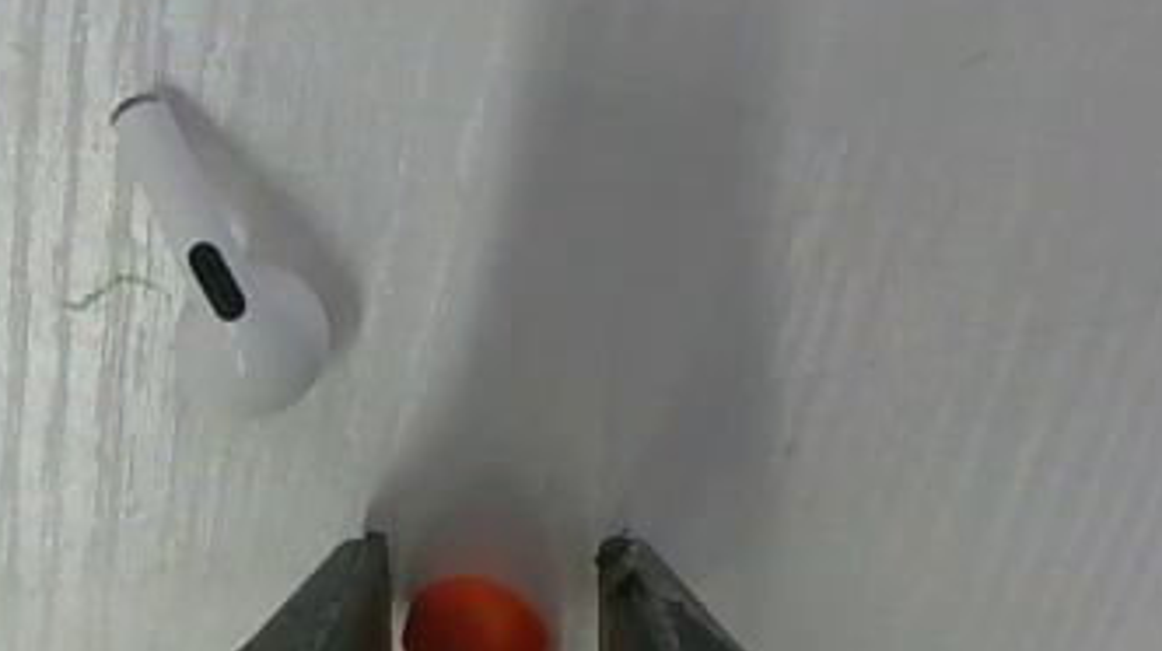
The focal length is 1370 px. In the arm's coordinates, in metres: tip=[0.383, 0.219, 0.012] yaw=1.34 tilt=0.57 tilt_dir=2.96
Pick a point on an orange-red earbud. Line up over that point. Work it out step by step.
Orange-red earbud: pixel (477, 642)
Going straight down, the gripper lands at: (494, 556)
Offset right in the image: about -0.001 m
Offset up in the image: about -0.008 m
Image right, in the arm's axes = (cos(yaw), sin(yaw)) = (cos(1.34), sin(1.34)) = (0.229, 0.973)
Image up, in the arm's axes = (-sin(yaw), cos(yaw)) = (-0.973, 0.229)
Move = offset right * image right + offset up * image up = -0.001 * (0.229, 0.973) + (-0.008) * (-0.973, 0.229) = (0.008, -0.003) m
Target = tip + move = (0.383, 0.219) + (0.008, -0.003) = (0.391, 0.216) m
Distance to move = sqrt(0.008^2 + (-0.003)^2) = 0.009 m
Lined up before moving (within 0.02 m)? 0.009 < 0.02, so yes
